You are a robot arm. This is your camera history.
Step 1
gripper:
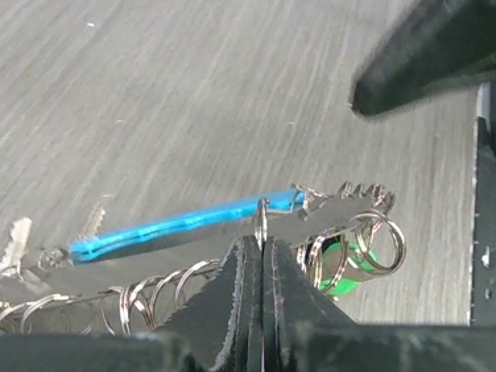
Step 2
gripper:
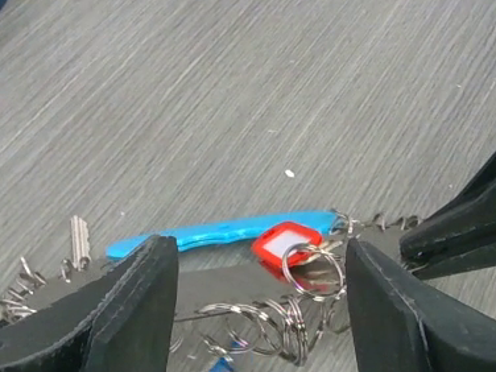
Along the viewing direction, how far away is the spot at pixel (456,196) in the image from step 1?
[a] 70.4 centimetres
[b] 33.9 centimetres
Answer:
b
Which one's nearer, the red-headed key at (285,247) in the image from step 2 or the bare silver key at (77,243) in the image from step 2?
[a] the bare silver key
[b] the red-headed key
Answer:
b
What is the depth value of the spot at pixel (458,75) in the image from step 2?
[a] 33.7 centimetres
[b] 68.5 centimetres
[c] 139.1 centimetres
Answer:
a
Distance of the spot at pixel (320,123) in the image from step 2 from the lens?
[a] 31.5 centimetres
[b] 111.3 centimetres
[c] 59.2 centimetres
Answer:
a
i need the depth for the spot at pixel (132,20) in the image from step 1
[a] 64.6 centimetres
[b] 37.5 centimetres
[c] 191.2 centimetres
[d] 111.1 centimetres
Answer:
b
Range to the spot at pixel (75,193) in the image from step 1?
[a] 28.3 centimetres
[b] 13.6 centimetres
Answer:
a
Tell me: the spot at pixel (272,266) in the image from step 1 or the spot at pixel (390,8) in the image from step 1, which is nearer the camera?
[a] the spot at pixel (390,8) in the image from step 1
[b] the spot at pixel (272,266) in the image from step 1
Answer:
b
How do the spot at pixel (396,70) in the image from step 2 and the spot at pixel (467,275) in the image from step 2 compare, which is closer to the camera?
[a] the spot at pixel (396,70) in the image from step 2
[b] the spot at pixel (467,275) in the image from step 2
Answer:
b
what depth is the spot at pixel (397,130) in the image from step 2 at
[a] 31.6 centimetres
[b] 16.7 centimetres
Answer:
a
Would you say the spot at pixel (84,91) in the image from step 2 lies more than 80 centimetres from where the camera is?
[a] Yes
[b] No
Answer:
b
